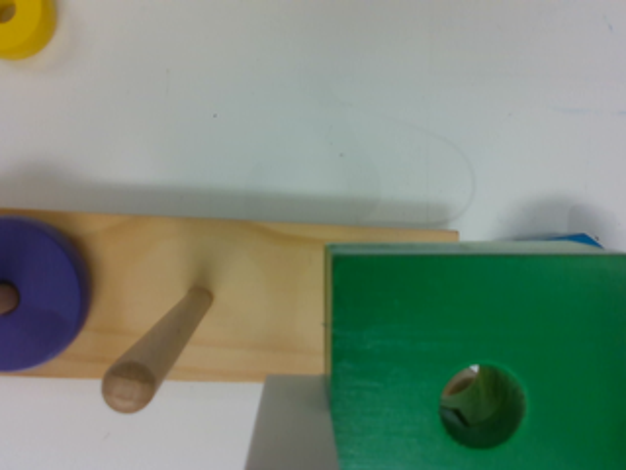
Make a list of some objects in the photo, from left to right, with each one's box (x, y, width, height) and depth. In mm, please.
1. purple round disc: [0, 217, 90, 155]; 296 mm
2. yellow ring: [0, 0, 57, 59]; 313 mm
3. wooden peg board: [2, 212, 456, 170]; 322 mm

